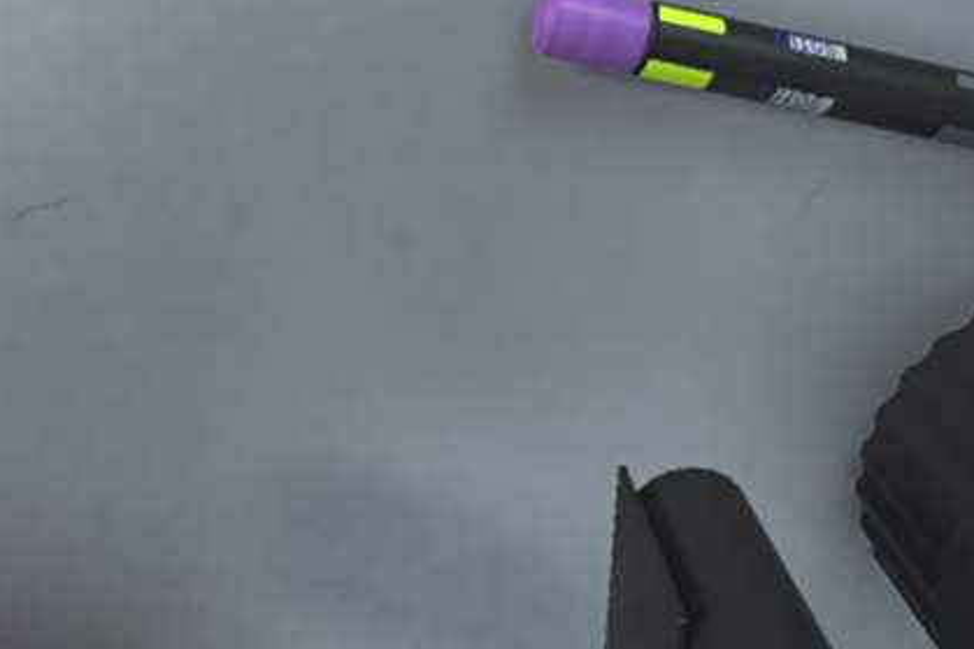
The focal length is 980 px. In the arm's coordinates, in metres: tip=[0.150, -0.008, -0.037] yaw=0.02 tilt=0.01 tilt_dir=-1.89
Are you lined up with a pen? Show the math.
Pen: pixel (840, 80)
Spot straight below the gripper: (313, 408)
Error right in the picture ≈ 0.056 m
Error up in the picture ≈ 0.043 m
Picture right, in the arm's axes = (cos(yaw), sin(yaw)) = (cos(0.02), sin(0.02)) = (1.000, 0.020)
Picture up, in the arm's axes = (-sin(yaw), cos(yaw)) = (-0.020, 1.000)
Move = error right * picture right + error up * picture up = 0.056 * (1.000, 0.020) + 0.043 * (-0.020, 1.000) = (0.055, 0.044) m
New position = tip + move = (0.150, -0.008) + (0.055, 0.044) = (0.205, 0.036) m
Distance to move = sqrt(0.055^2 + 0.044^2) = 0.070 m
Lined up (within 0.02 m)? 0.070 >= 0.02, so no
